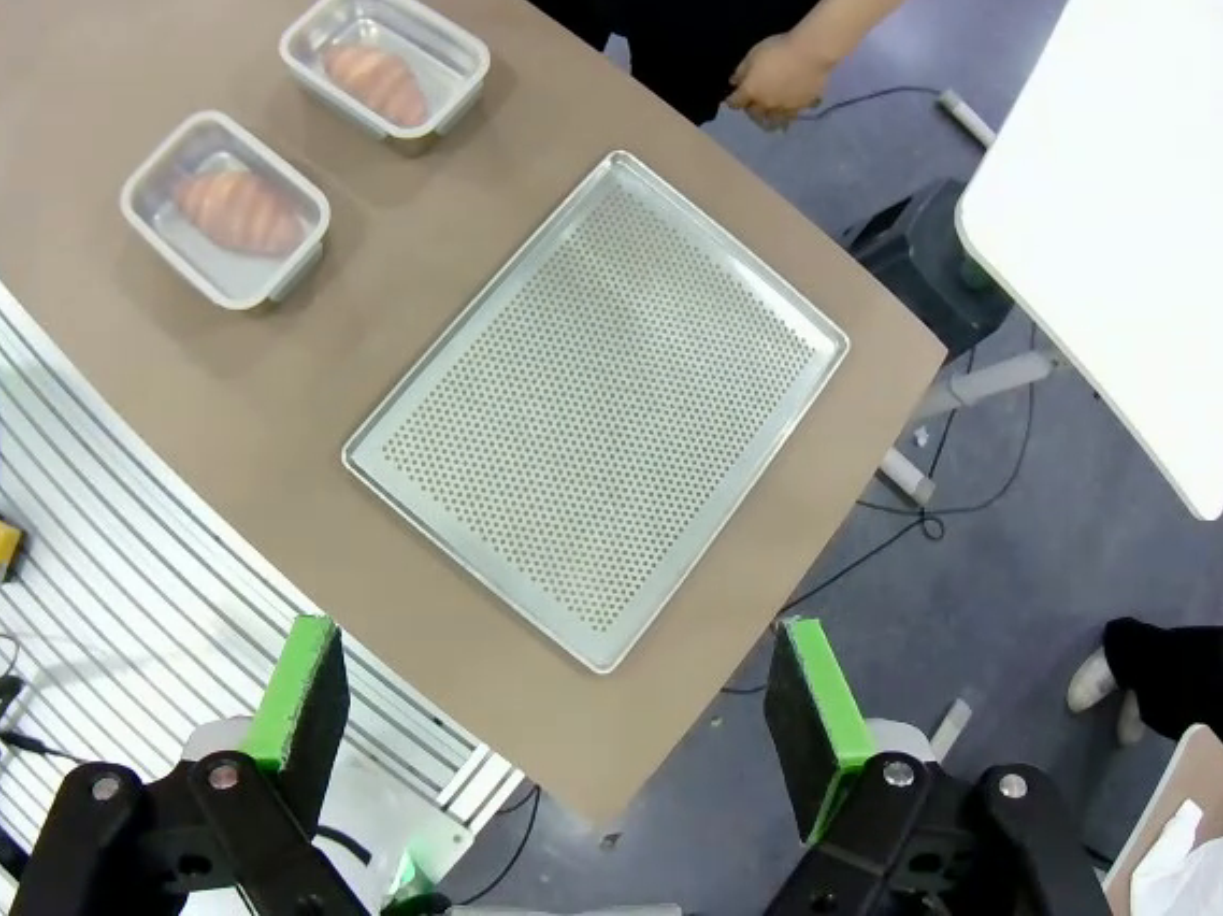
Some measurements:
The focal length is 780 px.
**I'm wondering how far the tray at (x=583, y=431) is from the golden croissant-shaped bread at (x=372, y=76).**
39.3 cm

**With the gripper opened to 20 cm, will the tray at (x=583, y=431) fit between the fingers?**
No

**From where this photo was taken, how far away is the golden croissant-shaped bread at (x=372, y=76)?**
68.3 cm

